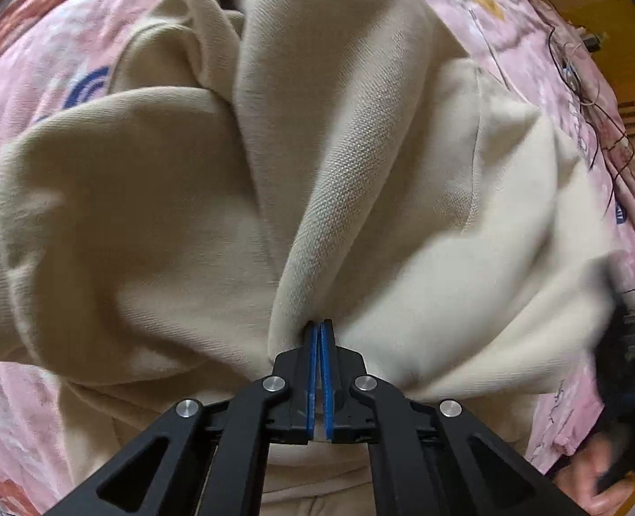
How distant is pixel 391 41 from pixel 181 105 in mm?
97

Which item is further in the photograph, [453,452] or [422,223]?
[422,223]

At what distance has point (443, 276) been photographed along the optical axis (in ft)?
0.418

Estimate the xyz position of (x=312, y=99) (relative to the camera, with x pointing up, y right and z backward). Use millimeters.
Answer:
(68, -2, -104)

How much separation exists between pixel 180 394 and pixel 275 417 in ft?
0.263

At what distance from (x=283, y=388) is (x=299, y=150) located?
0.308 feet

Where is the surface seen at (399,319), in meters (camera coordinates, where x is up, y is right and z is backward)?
(-0.029, 0.039, -0.125)

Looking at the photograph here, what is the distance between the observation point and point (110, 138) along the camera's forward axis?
0.074m

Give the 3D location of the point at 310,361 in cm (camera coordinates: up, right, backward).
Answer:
(-3.7, -0.2, -9.5)

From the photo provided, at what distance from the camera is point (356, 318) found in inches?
5.07

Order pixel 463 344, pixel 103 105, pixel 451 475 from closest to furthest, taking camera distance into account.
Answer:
pixel 451 475, pixel 103 105, pixel 463 344

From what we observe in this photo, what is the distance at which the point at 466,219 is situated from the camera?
0.452ft

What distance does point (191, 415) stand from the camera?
0.200 feet

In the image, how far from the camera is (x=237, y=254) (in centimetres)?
12.5

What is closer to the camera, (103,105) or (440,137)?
(103,105)

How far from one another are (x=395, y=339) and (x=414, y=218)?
62 mm

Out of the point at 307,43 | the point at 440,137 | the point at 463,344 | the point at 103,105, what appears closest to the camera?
the point at 103,105

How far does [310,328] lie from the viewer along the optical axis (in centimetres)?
11.4

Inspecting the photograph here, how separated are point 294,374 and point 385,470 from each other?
0.154 feet

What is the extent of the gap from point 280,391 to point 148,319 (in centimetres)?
6.9

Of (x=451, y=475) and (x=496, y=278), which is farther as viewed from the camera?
(x=496, y=278)

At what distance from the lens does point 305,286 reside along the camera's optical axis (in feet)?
0.358

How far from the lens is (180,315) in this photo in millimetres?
107
